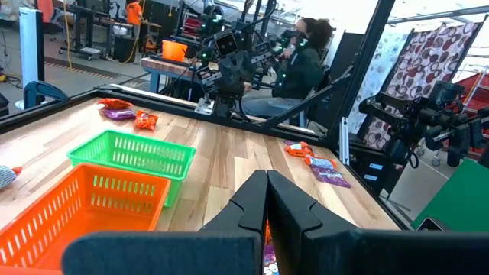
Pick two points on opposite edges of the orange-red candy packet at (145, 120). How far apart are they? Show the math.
True size ≈ 4.8 cm
Opposite edges: (136, 118), (156, 123)
Size in the image = √((156 - 136)² + (123 - 118)²) = 21 px
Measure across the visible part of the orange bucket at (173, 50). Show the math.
True size ≈ 17.7 cm
Opposite edges: (162, 48), (185, 53)
Size in the image = √((185 - 162)² + (53 - 48)²) = 24 px
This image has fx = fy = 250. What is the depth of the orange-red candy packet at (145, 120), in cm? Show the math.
Depth = focal length × true size / size in the image = 250 × 4.8 / 21 = 57.1 cm
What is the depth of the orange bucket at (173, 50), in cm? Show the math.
Depth = focal length × true size / size in the image = 250 × 17.7 / 24 = 184.4 cm
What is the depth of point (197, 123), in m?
0.72
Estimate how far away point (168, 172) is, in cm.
42.8
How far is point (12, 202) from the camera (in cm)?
29.5
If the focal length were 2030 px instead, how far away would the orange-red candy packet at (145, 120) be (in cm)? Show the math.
Depth = focal length × true size / size in the image = 2030 × 4.8 / 21 = 464.0 cm
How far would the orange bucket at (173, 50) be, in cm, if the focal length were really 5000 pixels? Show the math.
Depth = focal length × true size / size in the image = 5000 × 17.7 / 24 = 3687.5 cm
